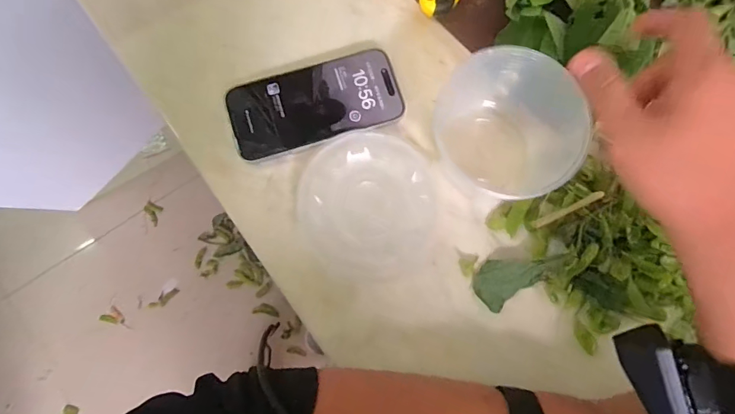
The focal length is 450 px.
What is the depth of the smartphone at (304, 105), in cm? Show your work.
Opposite edges: (231, 126), (395, 79)
True span parallel to the image plane ~ 14.8 cm
Span in the image = sqrt((395 - 231)**2 + (126 - 79)**2) = 171 px
Depth = focal length * true span / span in the image = 450 * 14.8 / 171 = 38.9 cm
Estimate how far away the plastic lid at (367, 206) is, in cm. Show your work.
Opposite edges: (368, 131), (369, 280)
True span parallel to the image plane ~ 12.2 cm
Span in the image = sqrt((369 - 368)**2 + (280 - 131)**2) = 149 px
Depth = focal length * true span / span in the image = 450 * 12.2 / 149 = 36.8 cm
